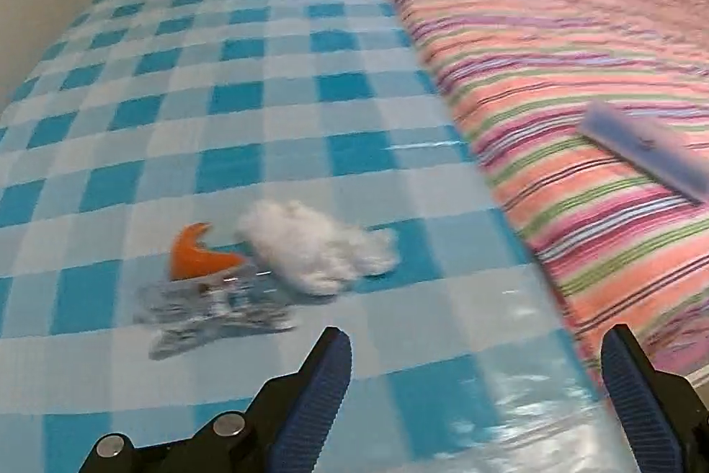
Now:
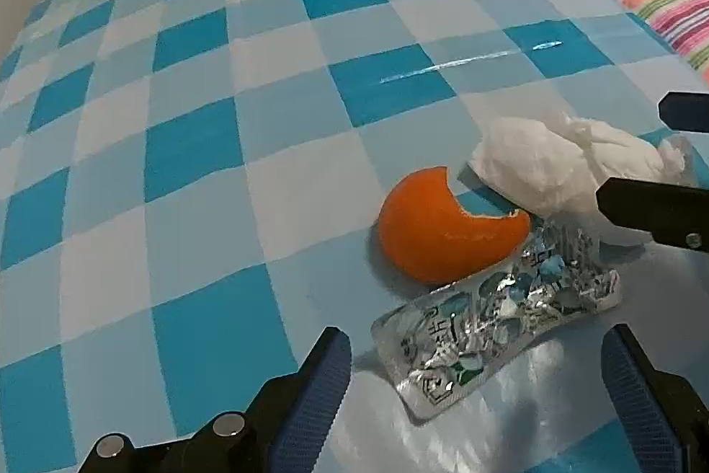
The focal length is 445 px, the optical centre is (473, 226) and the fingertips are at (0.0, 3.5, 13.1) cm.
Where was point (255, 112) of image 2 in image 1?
[151, 172]
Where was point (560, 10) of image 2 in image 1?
[387, 122]
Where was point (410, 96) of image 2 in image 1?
[235, 177]
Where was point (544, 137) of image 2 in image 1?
[274, 215]
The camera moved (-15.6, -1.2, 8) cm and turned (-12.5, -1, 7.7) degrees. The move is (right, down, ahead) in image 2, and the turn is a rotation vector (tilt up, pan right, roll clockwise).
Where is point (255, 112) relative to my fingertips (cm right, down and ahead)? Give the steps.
Match in image 1: (151, 172)
Lens distortion: too large to triangulate
Depth ≈ 20.9 cm
Right of the camera ≈ -11.5 cm
Down from the camera ≈ -6.0 cm
From the fingertips = (right, down, depth) − fingertips = (-11.5, -6.0, 20.9) − (0.0, 3.5, 13.1) = (-11.5, -9.5, 7.8) cm
Is that point where the fingertips would close? no
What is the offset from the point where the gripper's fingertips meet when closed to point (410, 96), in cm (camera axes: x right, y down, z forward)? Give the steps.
Match in image 1: (235, 177)
Lens distortion: too large to triangulate
Depth ≈ 22.5 cm
Right of the camera ≈ -3.3 cm
Down from the camera ≈ -6.8 cm
From the fingertips = (right, down, depth) − fingertips = (-3.3, -6.8, 22.5) − (0.0, 3.5, 13.1) = (-3.3, -10.3, 9.4) cm
Is that point where the fingertips would close? no
